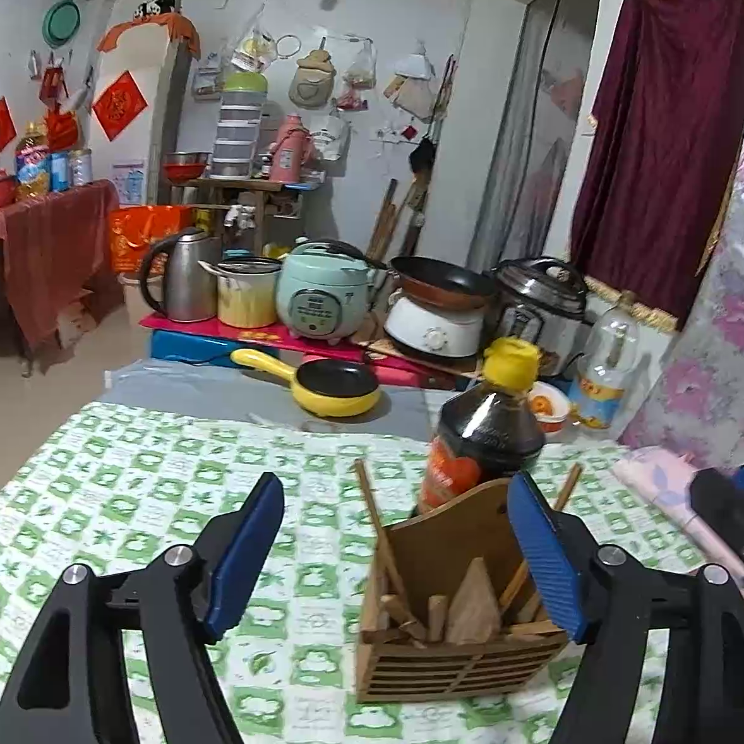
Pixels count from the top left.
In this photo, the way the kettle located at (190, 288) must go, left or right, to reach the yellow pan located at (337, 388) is right.
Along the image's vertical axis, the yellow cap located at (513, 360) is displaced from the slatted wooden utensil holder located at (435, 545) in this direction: up.
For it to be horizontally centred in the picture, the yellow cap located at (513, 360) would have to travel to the left.
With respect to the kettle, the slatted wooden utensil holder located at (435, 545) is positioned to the right in the frame.
